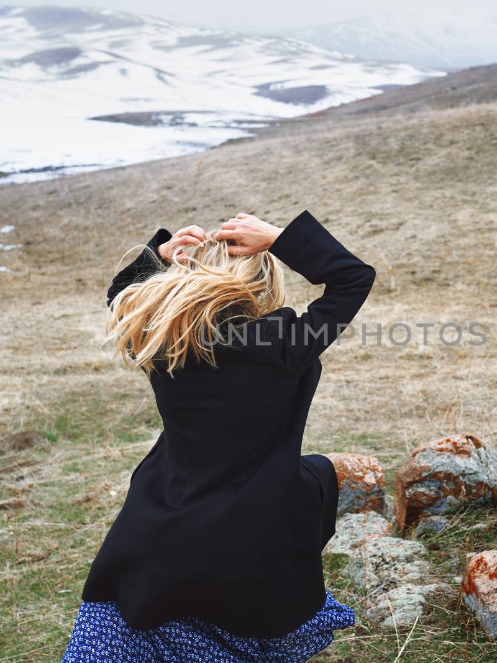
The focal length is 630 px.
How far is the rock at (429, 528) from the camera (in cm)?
373.8
